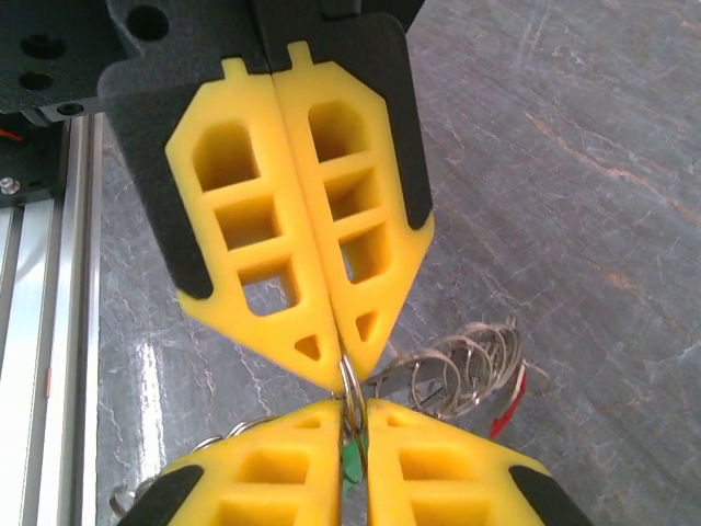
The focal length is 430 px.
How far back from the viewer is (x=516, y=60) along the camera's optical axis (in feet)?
1.490

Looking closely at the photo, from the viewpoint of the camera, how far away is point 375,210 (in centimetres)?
8.4

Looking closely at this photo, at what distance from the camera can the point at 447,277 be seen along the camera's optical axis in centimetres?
30.8

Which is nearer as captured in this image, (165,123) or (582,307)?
(165,123)

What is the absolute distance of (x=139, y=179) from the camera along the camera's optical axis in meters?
0.069

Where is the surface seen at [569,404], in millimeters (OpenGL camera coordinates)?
(131, -89, -260)

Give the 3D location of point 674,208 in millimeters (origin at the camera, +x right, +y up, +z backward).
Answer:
(261, 41, -346)

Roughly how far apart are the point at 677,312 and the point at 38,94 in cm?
36.3

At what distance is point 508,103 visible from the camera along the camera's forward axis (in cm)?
41.5

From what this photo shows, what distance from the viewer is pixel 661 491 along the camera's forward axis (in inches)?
9.27

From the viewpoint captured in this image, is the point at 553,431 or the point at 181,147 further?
the point at 553,431

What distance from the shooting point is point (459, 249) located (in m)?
0.321

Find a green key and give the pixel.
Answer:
(351,466)

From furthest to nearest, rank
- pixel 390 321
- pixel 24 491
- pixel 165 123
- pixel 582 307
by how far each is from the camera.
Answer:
pixel 582 307 → pixel 24 491 → pixel 390 321 → pixel 165 123

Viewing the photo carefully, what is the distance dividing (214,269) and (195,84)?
31 mm

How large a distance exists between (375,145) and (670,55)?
0.552 metres

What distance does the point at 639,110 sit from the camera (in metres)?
0.412

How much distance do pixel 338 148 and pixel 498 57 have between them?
0.446 metres
